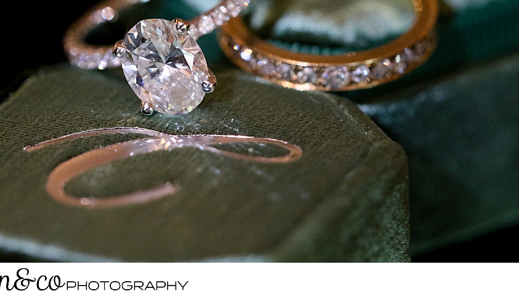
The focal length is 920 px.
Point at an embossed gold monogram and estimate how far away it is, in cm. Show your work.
Pixel: (142, 149)
Endpoints: (50, 173), (297, 146)
Size in pixels = √((297 - 50)² + (173 - 146)²) = 248 px
Actual size ≈ 2.1 cm
Depth = focal length × actual size / size in pixels = 920 × 2.1 / 248 = 7.8 cm
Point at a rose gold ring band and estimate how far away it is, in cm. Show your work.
Pixel: (344, 63)
Endpoints: (226, 53), (437, 13)
Size in pixels = √((437 - 226)² + (53 - 13)²) = 215 px
Actual size ≈ 2.1 cm
Depth = focal length × actual size / size in pixels = 920 × 2.1 / 215 = 9.0 cm
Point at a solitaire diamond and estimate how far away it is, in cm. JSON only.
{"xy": [164, 66], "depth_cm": 8.3}
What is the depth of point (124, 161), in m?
0.08
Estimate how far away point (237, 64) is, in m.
0.09
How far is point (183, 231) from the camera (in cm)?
7.3
